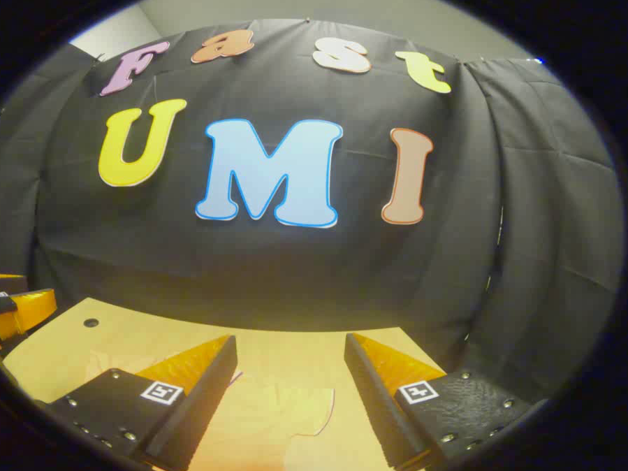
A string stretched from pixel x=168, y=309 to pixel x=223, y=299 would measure 21 centimetres.
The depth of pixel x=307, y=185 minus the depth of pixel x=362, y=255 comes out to -8 centimetres.
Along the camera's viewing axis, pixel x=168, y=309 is 56 centimetres out.
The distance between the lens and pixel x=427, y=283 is 66 centimetres.
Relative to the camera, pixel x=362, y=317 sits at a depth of 67 centimetres.
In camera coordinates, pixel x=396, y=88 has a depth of 45 centimetres.
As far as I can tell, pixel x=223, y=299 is 58 centimetres from the camera.
